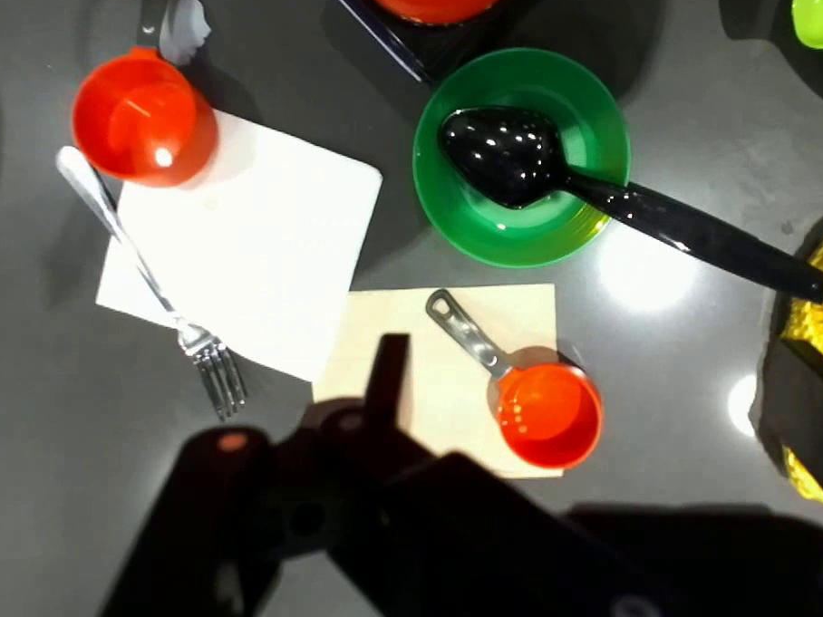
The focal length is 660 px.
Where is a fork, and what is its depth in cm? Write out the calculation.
Location: (202, 346)
Opposite edges: (70, 146), (240, 408)
Size in pixels = √((240 − 70)² + (408 − 146)²) = 312 px
Actual size ≈ 20.2 cm
Depth = focal length × actual size / size in pixels = 660 × 20.2 / 312 = 42.7 cm
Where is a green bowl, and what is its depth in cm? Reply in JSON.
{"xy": [528, 79], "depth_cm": 38.3}
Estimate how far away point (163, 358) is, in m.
0.460
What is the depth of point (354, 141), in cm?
42.0
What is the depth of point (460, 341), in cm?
43.3
